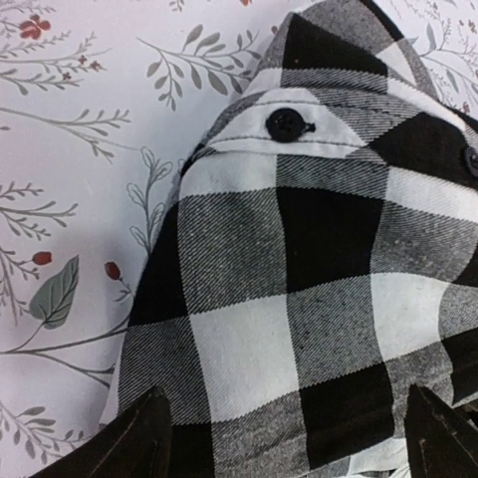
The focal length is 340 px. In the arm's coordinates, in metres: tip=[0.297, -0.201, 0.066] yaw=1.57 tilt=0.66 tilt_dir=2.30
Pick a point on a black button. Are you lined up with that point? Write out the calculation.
Black button: at (473, 163)
Going straight down, the gripper lands at: (256, 377)
Offset right in the image ~ 0.070 m
Offset up in the image ~ 0.077 m
Image right, in the arm's axes = (cos(yaw), sin(yaw)) = (cos(1.57), sin(1.57)) = (0.001, 1.000)
Image up, in the arm's axes = (-sin(yaw), cos(yaw)) = (-1.000, 0.001)
Move = offset right * image right + offset up * image up = 0.070 * (0.001, 1.000) + 0.077 * (-1.000, 0.001) = (-0.077, 0.070) m
Target = tip + move = (0.297, -0.201) + (-0.077, 0.070) = (0.220, -0.131) m
Distance to move = sqrt((-0.077)**2 + 0.070**2) = 0.104 m
Lined up (within 0.02 m)? 0.104 >= 0.02, so no
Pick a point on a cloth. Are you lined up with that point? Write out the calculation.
Cloth: at (336, 268)
Going straight down, the gripper lands at: (256, 377)
Offset right in the image ~ 0.032 m
Offset up in the image ~ 0.039 m
Image right, in the arm's axes = (cos(yaw), sin(yaw)) = (cos(1.57), sin(1.57)) = (0.001, 1.000)
Image up, in the arm's axes = (-sin(yaw), cos(yaw)) = (-1.000, 0.001)
Move = offset right * image right + offset up * image up = 0.032 * (0.001, 1.000) + 0.039 * (-1.000, 0.001) = (-0.039, 0.032) m
Target = tip + move = (0.297, -0.201) + (-0.039, 0.032) = (0.258, -0.169) m
Distance to move = sqrt((-0.039)**2 + 0.032**2) = 0.050 m
Lined up (within 0.02 m)? 0.050 >= 0.02, so no
